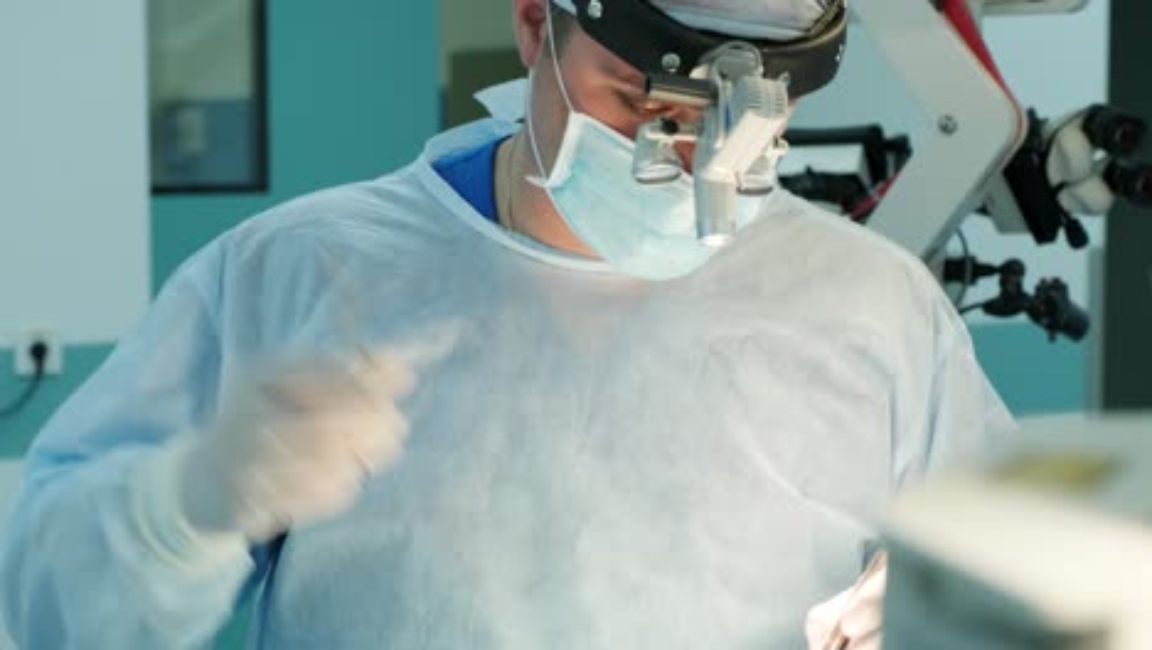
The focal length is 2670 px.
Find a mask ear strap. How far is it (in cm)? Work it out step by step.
Position in the image: (528, 99)
Opposite edges: (537, 185), (550, 6)
Size in pixels = √((550 − 537)² + (185 − 6)²) = 179 px
Physical size ≈ 12.5 cm
Depth = focal length × physical size ÷ size in pixels = 2670 × 12.5 ÷ 179 = 186.5 cm
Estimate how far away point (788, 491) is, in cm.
182.9
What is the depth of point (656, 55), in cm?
171.3
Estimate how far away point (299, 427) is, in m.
1.460
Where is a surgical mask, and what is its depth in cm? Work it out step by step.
Position in the image: (624, 203)
Opposite edges: (528, 121), (700, 264)
Size in pixels = √((700 − 528)² + (264 − 121)²) = 224 px
Physical size ≈ 15.4 cm
Depth = focal length × physical size ÷ size in pixels = 2670 × 15.4 ÷ 224 = 183.6 cm
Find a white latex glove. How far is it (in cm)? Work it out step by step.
Position in the image: (294, 446)
Opposite edges: (183, 513), (412, 375)
Size in pixels = √((412 − 183)² + (513 − 375)²) = 267 px
Physical size ≈ 14.7 cm
Depth = focal length × physical size ÷ size in pixels = 2670 × 14.7 ÷ 267 = 147.0 cm
